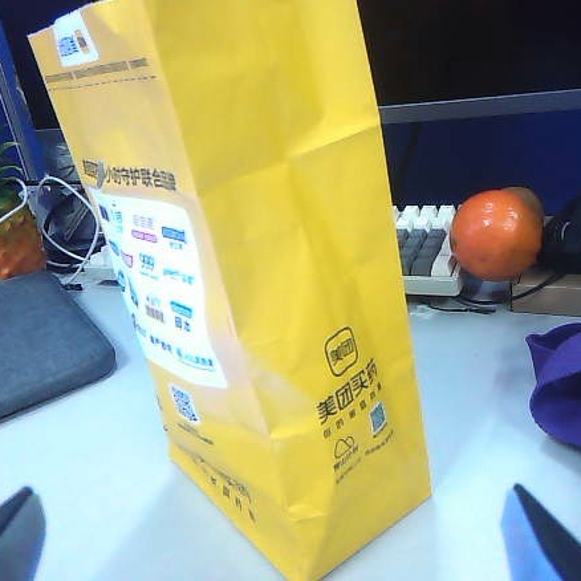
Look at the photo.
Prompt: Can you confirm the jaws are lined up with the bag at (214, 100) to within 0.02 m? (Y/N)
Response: N

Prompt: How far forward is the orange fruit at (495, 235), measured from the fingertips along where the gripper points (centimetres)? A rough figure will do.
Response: Roughly 38 cm ahead of the tips.

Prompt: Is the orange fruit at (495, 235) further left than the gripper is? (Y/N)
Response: N

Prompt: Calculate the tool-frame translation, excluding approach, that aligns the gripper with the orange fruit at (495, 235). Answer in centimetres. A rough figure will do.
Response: It's 14 cm right and 16 cm down in the gripper's frame.

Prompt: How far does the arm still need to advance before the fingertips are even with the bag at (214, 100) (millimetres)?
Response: The bag at (214, 100): 153 mm.

